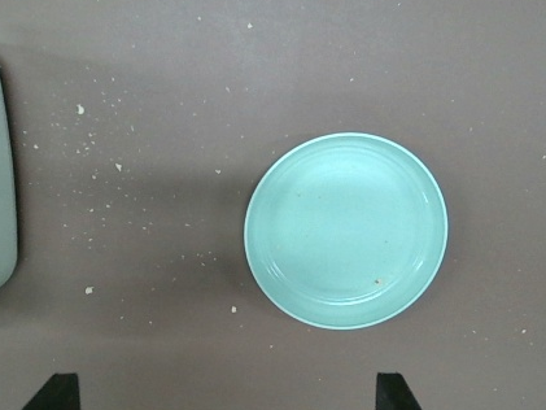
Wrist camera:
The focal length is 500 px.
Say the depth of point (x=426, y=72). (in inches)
19.0 in.
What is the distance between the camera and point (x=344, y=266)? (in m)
0.518 m.
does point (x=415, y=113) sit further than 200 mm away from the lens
Yes.
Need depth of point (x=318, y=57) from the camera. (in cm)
47.6 cm.
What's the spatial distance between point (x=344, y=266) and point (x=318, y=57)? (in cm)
20.9 cm.
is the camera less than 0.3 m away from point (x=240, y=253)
No.
